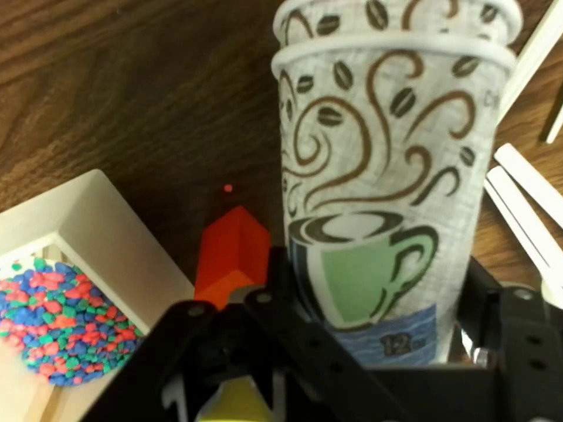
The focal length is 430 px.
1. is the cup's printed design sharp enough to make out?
yes, it's fairly clear
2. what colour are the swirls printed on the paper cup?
brown
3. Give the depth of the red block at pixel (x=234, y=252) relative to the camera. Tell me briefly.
In camera coordinates, the red block at pixel (x=234, y=252) has a depth of 8.2 in.
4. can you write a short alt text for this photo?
a black gripper holds stacked paper coffee cups above a dark wooden table with a tray of colourful bits nearby.
